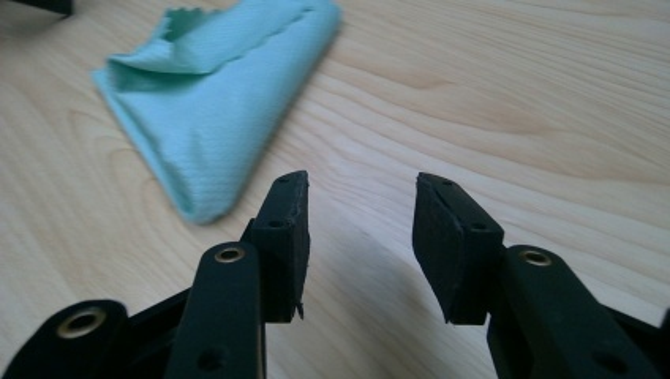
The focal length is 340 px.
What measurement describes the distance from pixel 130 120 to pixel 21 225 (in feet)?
0.212

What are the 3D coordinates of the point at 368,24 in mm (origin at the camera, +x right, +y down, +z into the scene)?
(20, -96, 200)

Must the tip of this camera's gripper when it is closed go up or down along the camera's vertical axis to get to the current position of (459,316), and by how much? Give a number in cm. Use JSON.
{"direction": "down", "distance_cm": 2.2}

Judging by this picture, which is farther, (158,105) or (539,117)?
(158,105)

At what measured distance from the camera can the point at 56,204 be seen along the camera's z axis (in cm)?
15.2

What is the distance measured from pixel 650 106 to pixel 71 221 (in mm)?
254

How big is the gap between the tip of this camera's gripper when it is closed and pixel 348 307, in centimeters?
3.3

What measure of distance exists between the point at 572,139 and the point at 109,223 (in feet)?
0.648

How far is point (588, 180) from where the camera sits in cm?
13.2

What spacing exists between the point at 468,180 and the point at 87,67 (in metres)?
0.225

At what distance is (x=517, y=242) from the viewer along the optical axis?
0.121 m

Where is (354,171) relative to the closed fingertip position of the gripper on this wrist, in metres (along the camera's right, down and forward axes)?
(0.000, -0.014, 0.032)

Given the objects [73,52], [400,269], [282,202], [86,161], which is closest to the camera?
[282,202]

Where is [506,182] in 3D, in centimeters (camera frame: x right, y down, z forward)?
(6.8, -0.3, 13.5)

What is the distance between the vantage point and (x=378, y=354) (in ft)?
0.350

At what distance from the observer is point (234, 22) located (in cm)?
19.5

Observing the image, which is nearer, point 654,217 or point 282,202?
point 282,202

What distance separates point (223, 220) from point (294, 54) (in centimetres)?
9.5

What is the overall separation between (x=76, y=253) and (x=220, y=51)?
12.0 cm

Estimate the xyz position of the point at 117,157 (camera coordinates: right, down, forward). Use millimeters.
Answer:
(-104, -15, 164)

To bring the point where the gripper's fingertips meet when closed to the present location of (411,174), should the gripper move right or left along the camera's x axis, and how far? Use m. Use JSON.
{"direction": "right", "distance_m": 0.023}

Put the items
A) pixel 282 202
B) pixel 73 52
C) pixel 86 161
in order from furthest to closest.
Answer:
pixel 73 52
pixel 86 161
pixel 282 202

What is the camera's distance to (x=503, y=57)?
6.83 inches

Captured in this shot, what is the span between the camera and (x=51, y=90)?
7.75 inches

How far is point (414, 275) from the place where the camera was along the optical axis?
0.390 ft

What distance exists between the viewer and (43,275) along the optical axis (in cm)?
13.4

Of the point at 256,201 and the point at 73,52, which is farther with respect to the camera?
the point at 73,52
